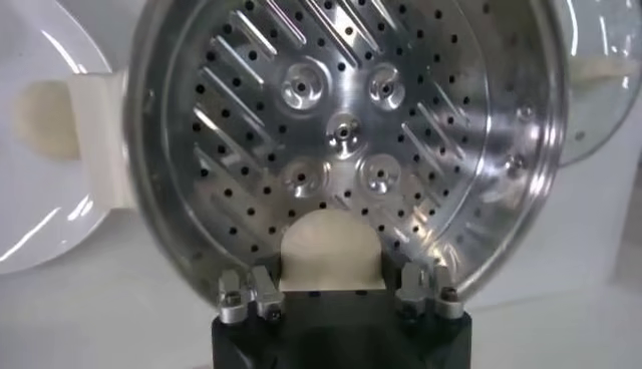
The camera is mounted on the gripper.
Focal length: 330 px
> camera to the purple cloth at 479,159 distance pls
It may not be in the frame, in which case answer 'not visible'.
not visible
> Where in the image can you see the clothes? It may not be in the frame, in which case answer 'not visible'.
not visible
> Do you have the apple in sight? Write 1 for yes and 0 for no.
0
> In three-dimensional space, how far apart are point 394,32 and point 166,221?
about 22.4 centimetres
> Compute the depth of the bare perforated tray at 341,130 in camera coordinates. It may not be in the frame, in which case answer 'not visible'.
about 27.8 centimetres
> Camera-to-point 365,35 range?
about 26.3 centimetres
